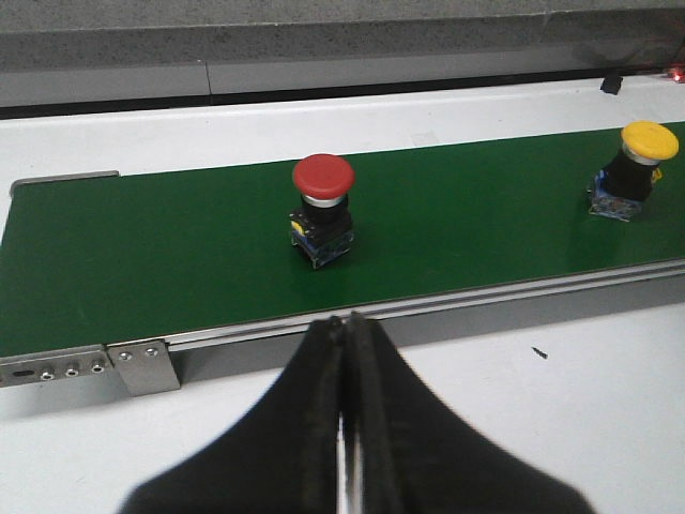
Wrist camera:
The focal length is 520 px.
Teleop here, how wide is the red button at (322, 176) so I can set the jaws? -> 37 mm
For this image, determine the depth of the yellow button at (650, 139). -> 369 mm
